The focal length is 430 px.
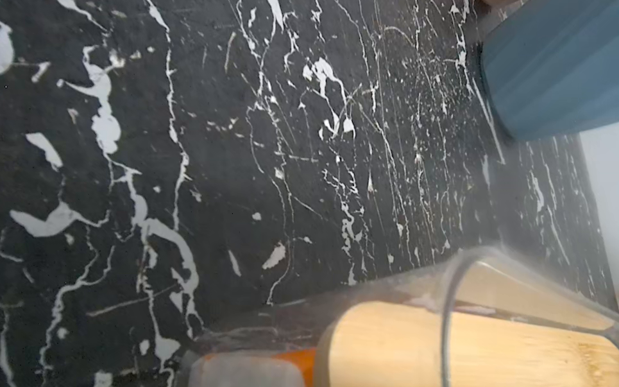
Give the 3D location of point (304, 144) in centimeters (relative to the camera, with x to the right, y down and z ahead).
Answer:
(-0.1, -2.1, 21.6)

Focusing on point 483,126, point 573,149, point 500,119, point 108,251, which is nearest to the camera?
point 108,251

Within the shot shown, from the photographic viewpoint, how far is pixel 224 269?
0.167 metres

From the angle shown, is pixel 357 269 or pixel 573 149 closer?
pixel 357 269

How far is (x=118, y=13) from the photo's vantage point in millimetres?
170

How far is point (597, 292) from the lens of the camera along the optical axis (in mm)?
517

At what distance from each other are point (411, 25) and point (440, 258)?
0.541ft

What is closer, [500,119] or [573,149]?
[500,119]

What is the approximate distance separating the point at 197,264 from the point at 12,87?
71 millimetres

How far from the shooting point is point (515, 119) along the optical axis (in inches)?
15.39

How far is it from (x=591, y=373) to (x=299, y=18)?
0.207 m

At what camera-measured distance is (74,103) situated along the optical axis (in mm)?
150

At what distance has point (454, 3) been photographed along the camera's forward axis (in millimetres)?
400

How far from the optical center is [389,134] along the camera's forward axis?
27.0 cm

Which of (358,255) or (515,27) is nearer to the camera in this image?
(358,255)

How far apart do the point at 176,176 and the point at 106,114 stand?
0.028 metres

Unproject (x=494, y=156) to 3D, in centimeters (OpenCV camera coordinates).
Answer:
(17.0, -3.1, 38.0)

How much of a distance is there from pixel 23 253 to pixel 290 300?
0.305ft

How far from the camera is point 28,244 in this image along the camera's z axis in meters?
0.129

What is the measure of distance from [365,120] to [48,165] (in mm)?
164

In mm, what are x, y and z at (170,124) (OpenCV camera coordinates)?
(-50, -22, 171)

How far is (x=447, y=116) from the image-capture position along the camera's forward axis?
1.091ft

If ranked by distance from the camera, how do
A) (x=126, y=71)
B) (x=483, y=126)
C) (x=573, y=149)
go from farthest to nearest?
(x=573, y=149) > (x=483, y=126) > (x=126, y=71)
